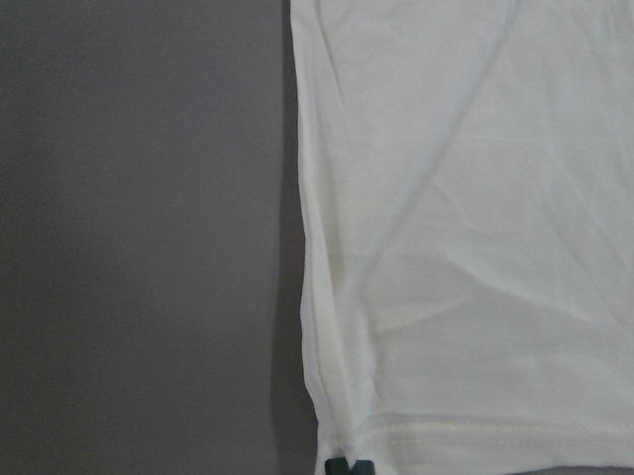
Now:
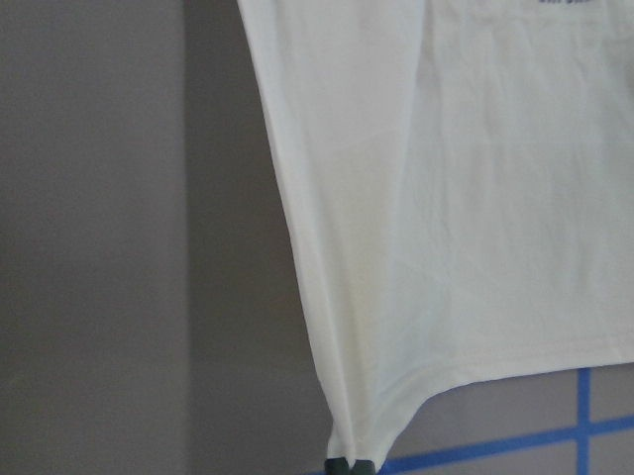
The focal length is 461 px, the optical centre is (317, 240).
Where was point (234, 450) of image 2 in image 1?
out of view
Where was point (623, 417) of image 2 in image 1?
out of view
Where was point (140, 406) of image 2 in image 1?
out of view
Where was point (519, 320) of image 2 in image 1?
out of view
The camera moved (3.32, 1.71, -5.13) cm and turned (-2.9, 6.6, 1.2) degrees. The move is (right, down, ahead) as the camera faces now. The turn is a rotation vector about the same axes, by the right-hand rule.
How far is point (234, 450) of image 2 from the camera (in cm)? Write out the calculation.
Match in image 1: out of view, so can't triangulate
Depth ~ 24.2 cm
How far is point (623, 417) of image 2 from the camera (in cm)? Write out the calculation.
Match in image 1: out of view, so can't triangulate
Depth ~ 30.7 cm
